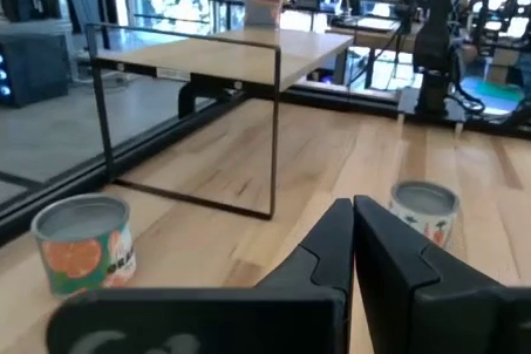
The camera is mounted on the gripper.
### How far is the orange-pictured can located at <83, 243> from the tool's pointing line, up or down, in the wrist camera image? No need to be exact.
down: 11 centimeters

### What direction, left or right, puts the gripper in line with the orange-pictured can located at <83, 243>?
left

